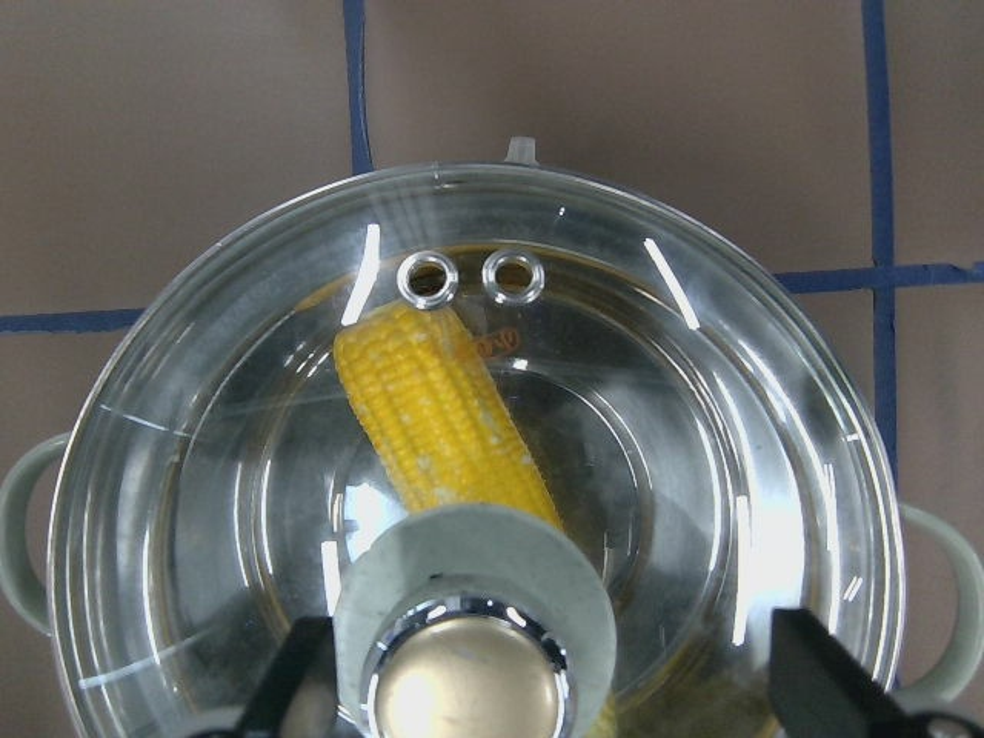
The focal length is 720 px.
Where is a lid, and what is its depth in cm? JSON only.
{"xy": [418, 339], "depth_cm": 24.4}
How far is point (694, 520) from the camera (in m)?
0.288
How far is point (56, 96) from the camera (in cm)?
34.0
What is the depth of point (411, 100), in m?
0.334
